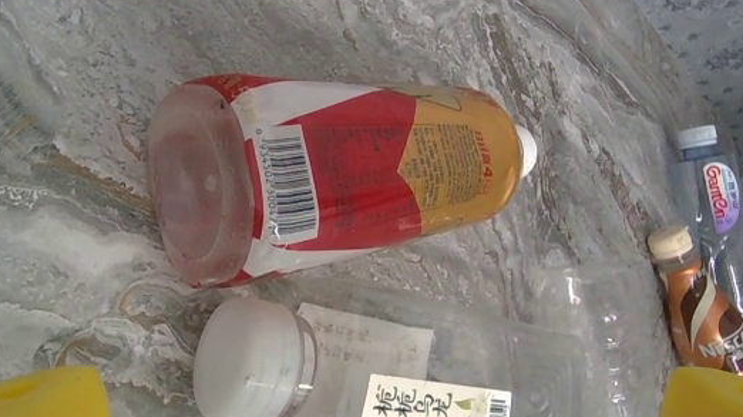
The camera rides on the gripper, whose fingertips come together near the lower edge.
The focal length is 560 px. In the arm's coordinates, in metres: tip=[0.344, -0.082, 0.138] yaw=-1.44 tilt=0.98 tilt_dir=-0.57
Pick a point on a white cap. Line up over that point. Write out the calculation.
White cap: pixel (252, 355)
Where the gripper would land: (121, 361)
Offset right in the image ≈ 0.026 m
Offset up in the image ≈ 0.004 m
Image right, in the arm's axes = (cos(yaw), sin(yaw)) = (cos(-1.44), sin(-1.44)) = (0.130, -0.991)
Image up, in the arm's axes = (-sin(yaw), cos(yaw)) = (0.991, 0.130)
Move = offset right × image right + offset up × image up = 0.026 × (0.130, -0.991) + 0.004 × (0.991, 0.130) = (0.007, -0.025) m
Target = tip + move = (0.344, -0.082) + (0.007, -0.025) = (0.351, -0.107) m
Length of the move = √(0.007² + (-0.025)²) = 0.026 m
Lined up already (within 0.02 m)? 0.026 ≥ 0.02, so no
